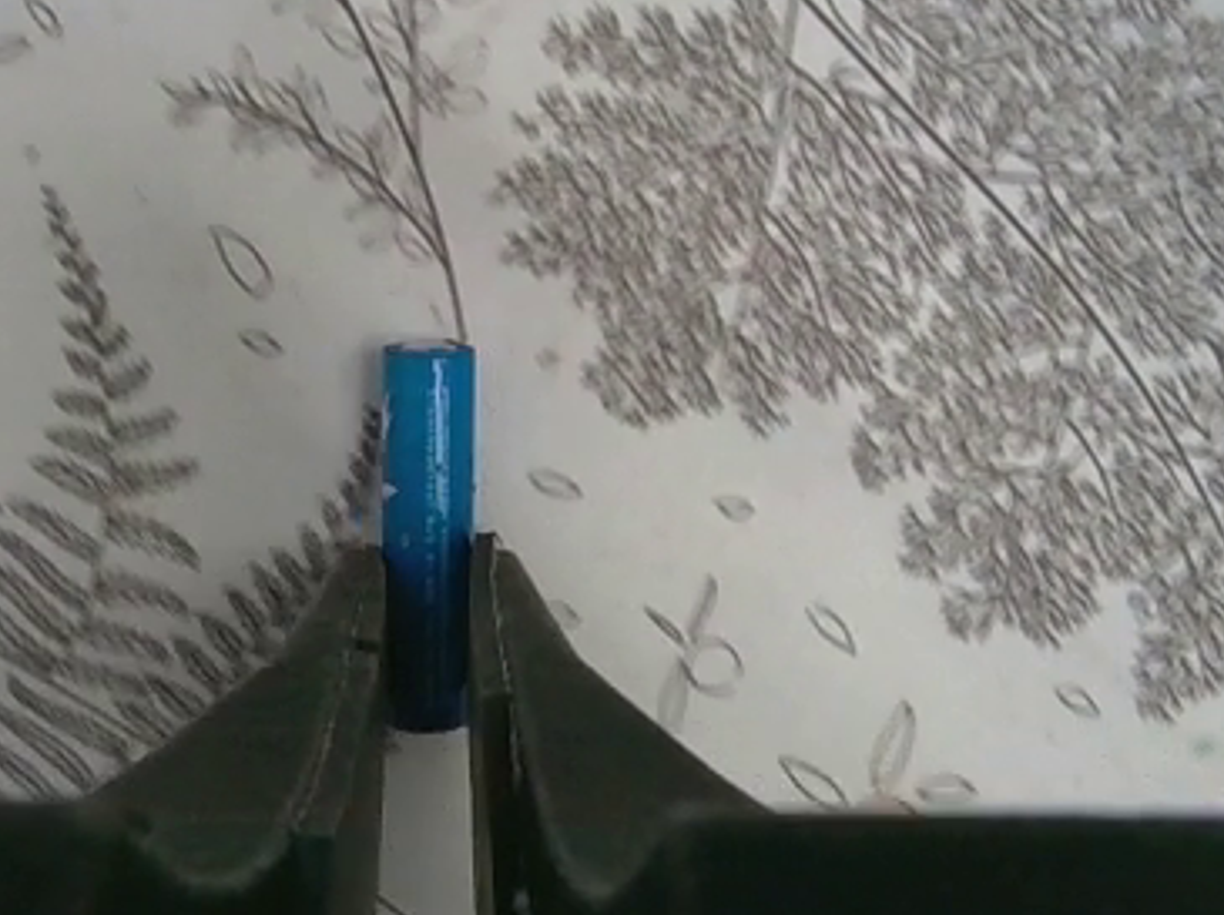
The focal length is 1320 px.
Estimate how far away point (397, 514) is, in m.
0.145
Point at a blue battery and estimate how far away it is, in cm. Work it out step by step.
Pixel: (424, 373)
Endpoints: (422, 729), (430, 344)
Size in pixels = √((430 − 422)² + (729 − 344)²) = 385 px
Real size ≈ 4.3 cm
Depth = focal length × real size / size in pixels = 1320 × 4.3 / 385 = 14.7 cm
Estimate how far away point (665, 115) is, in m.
0.147
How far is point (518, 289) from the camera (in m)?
0.149
